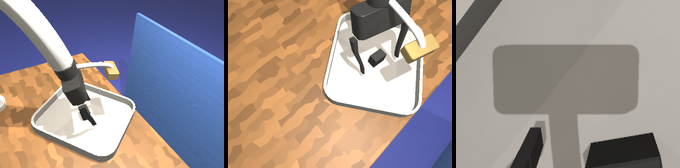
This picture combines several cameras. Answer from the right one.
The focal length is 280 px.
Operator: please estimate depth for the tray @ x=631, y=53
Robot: About 0.169 metres.
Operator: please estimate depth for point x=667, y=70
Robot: About 0.167 metres.
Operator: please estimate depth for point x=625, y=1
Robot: About 0.164 metres.
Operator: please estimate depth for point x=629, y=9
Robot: About 0.164 metres.
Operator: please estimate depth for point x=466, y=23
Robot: About 0.164 metres.
